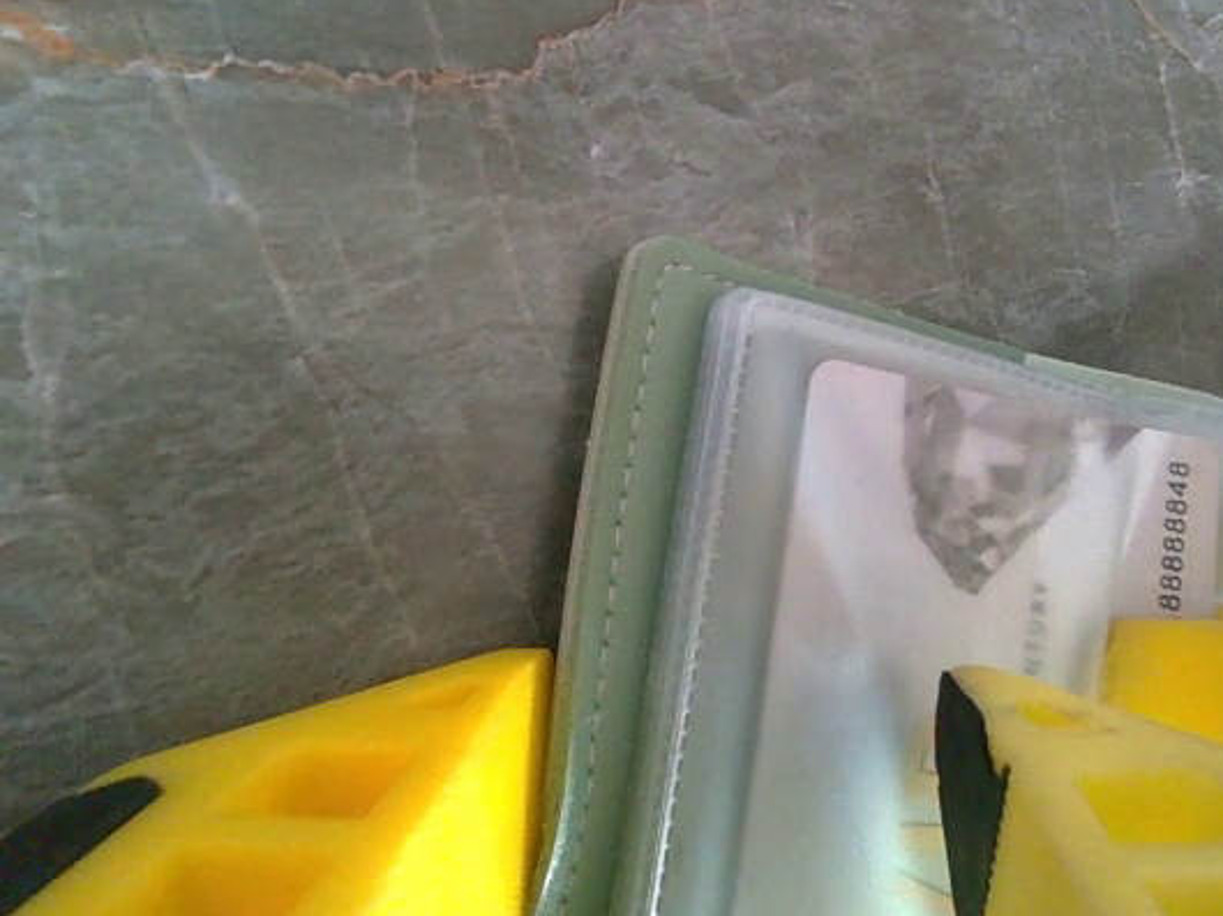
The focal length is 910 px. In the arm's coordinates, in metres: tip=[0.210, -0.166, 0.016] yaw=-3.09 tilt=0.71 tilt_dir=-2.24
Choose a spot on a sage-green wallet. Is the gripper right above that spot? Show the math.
Sage-green wallet: at (605, 520)
Going straight down, the gripper lands at: (738, 718)
Offset right in the picture ~ -0.012 m
Offset up in the picture ~ 0.021 m
Picture right, in the arm's axes = (cos(yaw), sin(yaw)) = (cos(-3.09), sin(-3.09)) = (-0.999, -0.052)
Picture up, in the arm's axes = (-sin(yaw), cos(yaw)) = (0.052, -0.999)
Move = offset right * picture right + offset up * picture up = -0.012 * (-0.999, -0.052) + 0.021 * (0.052, -0.999) = (0.013, -0.020) m
New position = tip + move = (0.210, -0.166) + (0.013, -0.020) = (0.223, -0.186) m
Distance to move = sqrt(0.013**2 + (-0.020)**2) = 0.024 m
Lined up (within 0.02 m)? 0.024 >= 0.02, so no
